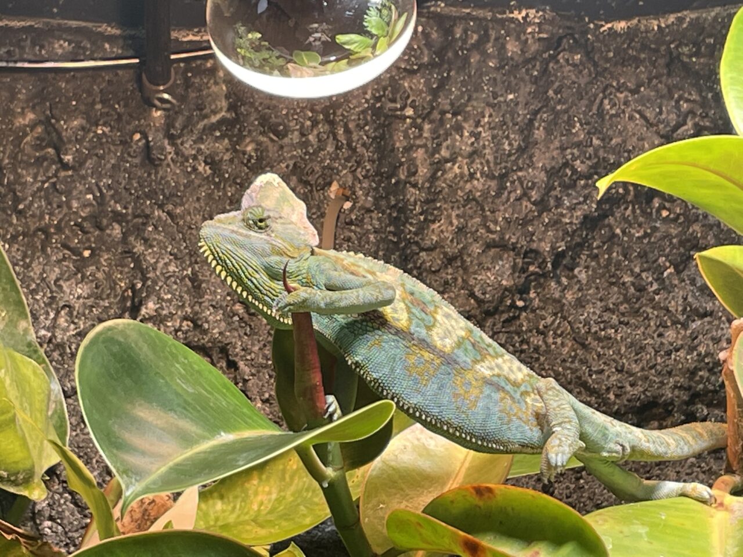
Input: Say how far the large oval leaf seen at x=180, y=413 is from the red plant stem seen at x=307, y=366.
Output: I get 0.057 metres.
Input: Tell me the distance between the spot at pixel x=569, y=427 and the spot at pixel x=410, y=301.
Output: approx 0.100 metres
Input: I need to know if the red plant stem seen at x=307, y=366 is closer than 0.76 metres to the camera.
Output: yes
Input: how far is the spot at pixel x=423, y=468 from the spot at pixel x=382, y=320 in real life
Output: It comes to 0.084 metres.
Input: Where along the depth axis is the large oval leaf seen at x=180, y=413, counting from the camera?
Output: 0.465 metres.
